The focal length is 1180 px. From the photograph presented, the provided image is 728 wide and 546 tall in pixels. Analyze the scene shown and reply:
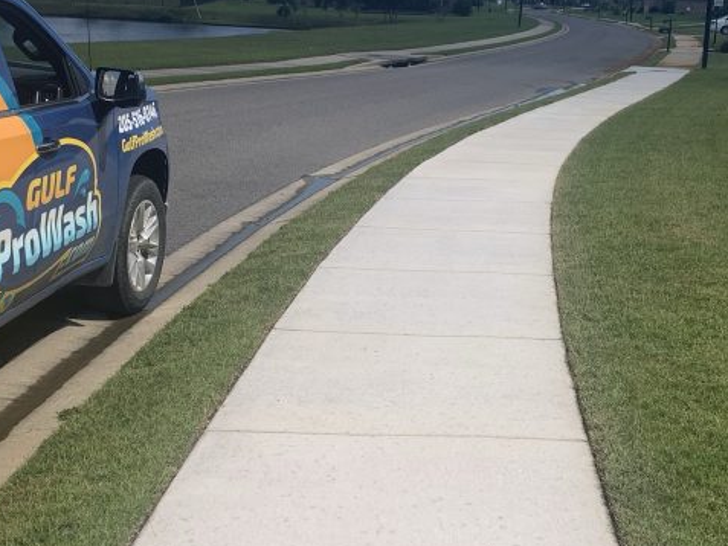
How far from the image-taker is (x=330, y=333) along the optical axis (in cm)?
654

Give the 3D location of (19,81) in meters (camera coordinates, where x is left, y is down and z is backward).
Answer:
(1.82, -1.01, -6.29)

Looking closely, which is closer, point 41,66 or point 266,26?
point 41,66

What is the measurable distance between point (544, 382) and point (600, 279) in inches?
85.9

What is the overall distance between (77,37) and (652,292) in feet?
156

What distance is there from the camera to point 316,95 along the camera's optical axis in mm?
23589

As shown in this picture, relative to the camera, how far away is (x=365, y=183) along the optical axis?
39.2ft

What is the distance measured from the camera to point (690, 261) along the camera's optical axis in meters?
8.23

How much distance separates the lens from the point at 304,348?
6254 millimetres

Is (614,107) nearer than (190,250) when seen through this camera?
No

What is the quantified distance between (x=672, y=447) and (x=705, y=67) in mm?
33313

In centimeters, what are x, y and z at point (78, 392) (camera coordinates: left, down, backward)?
(139, 59, -580)

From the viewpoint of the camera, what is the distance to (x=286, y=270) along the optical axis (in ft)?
26.4

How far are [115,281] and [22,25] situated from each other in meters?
1.61

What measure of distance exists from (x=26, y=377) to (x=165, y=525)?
2.28m

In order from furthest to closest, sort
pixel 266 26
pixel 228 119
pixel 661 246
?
pixel 266 26 > pixel 228 119 > pixel 661 246

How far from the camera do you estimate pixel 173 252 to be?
9353 millimetres

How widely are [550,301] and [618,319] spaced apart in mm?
607

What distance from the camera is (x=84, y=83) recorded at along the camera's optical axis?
647 centimetres

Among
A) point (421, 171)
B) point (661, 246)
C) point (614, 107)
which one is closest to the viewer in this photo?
point (661, 246)

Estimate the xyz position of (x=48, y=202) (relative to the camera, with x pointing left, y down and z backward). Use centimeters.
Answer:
(148, -33, -559)

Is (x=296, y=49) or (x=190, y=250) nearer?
(x=190, y=250)

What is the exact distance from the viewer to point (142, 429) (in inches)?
201
